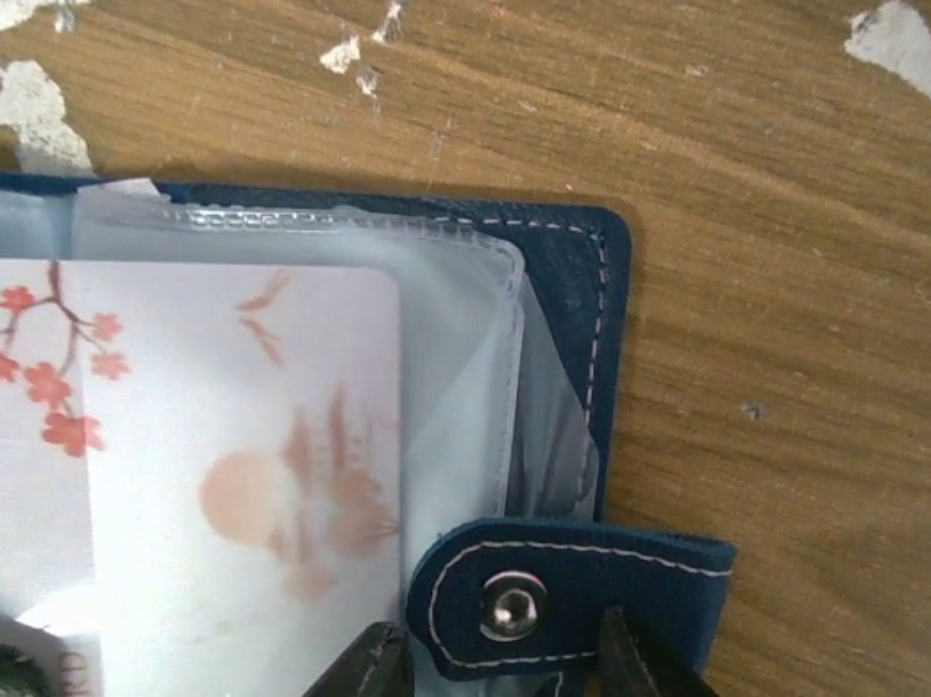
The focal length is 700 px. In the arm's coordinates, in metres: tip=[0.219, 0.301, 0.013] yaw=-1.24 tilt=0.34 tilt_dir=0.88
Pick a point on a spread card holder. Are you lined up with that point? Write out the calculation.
Spread card holder: at (608, 347)
Where the gripper would land: (506, 661)
Error right in the image ~ 0.012 m
Error up in the image ~ 0.042 m
Image right, in the arm's axes = (cos(yaw), sin(yaw)) = (cos(-1.24), sin(-1.24)) = (0.325, -0.946)
Image up, in the arm's axes = (-sin(yaw), cos(yaw)) = (0.946, 0.325)
Move = error right * image right + error up * image up = 0.012 * (0.325, -0.946) + 0.042 * (0.946, 0.325) = (0.044, 0.002) m
New position = tip + move = (0.219, 0.301) + (0.044, 0.002) = (0.263, 0.303) m
Length of the move = sqrt(0.044**2 + 0.002**2) = 0.044 m
Lined up (within 0.02 m)? 0.044 >= 0.02, so no
